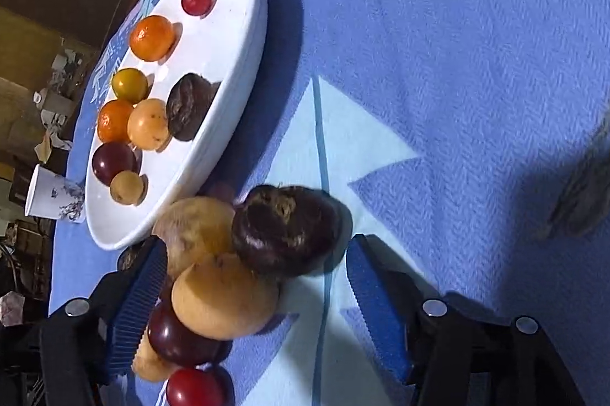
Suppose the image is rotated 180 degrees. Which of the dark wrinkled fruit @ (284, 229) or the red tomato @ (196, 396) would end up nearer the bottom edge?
the dark wrinkled fruit
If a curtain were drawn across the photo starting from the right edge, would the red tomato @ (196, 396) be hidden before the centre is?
no
